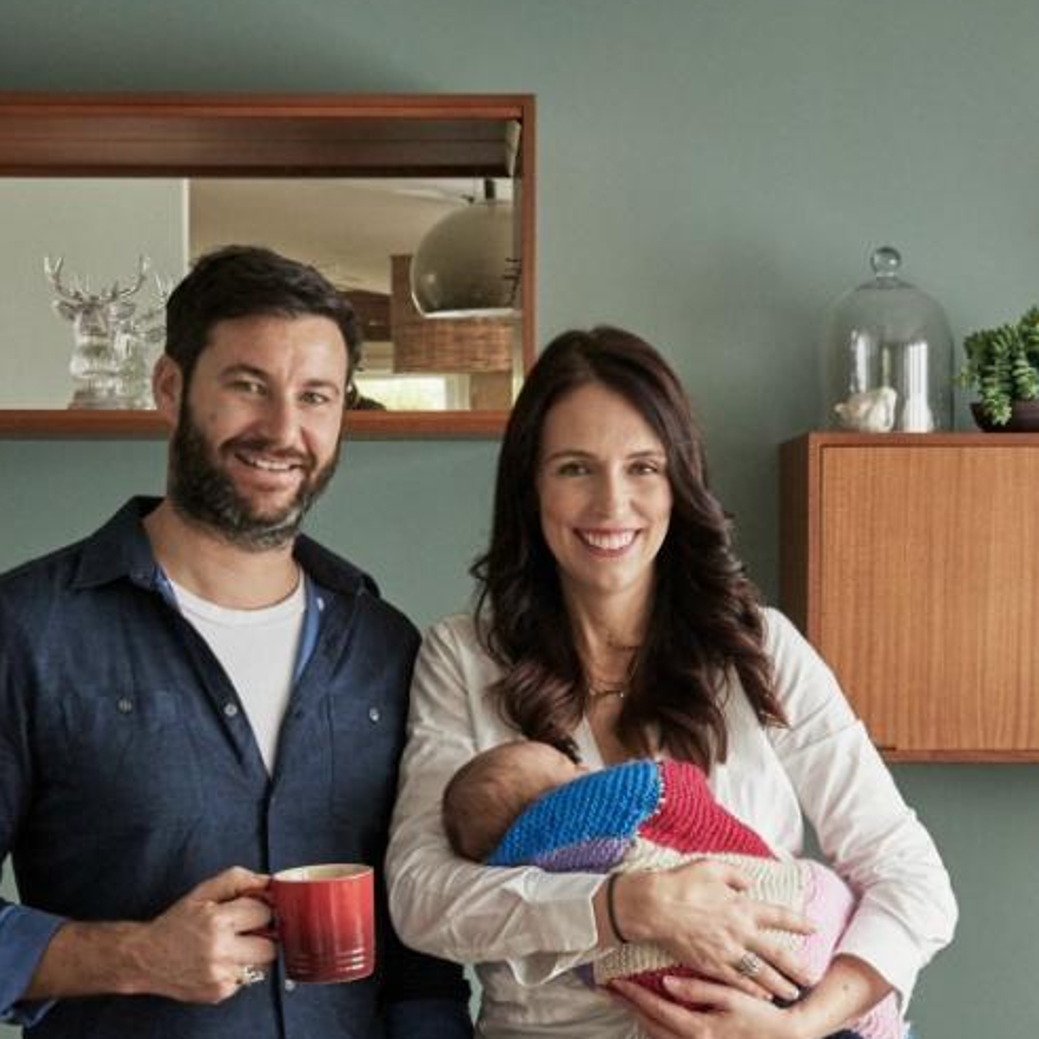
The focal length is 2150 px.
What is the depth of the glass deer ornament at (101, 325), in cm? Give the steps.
Opposite edges: (137, 260), (137, 410)
True span: about 21.8 cm
Span in pixels = 410 - 260 = 150 px
Distance from the camera = focal length * true span / span in pixels = 2150 * 21.8 / 150 = 312.5 cm
